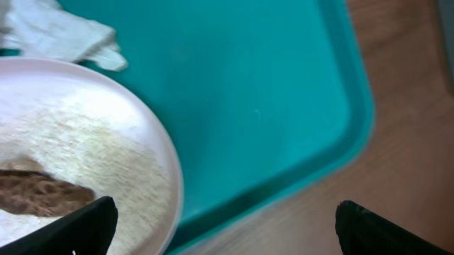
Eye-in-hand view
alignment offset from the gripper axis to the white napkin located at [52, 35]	Left by 11 centimeters / up by 6 centimeters
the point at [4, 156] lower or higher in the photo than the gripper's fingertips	Higher
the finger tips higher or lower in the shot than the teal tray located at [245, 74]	Lower
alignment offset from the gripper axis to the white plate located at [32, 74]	Left by 13 centimeters / up by 4 centimeters
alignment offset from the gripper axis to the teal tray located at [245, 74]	Right by 1 centimeter / up by 3 centimeters
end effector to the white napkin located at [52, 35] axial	9 centimeters
